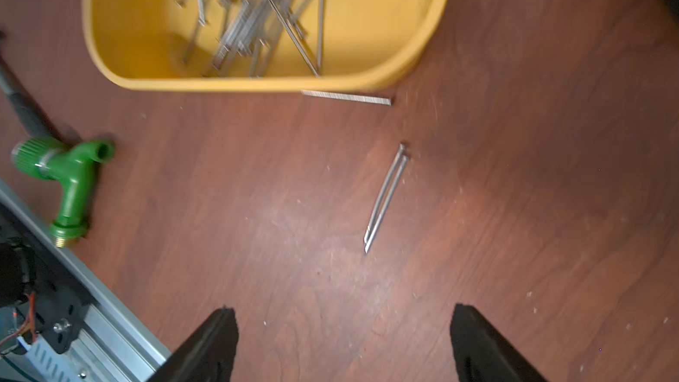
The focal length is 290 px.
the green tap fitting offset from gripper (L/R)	left: 0.30 meters
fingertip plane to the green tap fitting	0.19 meters
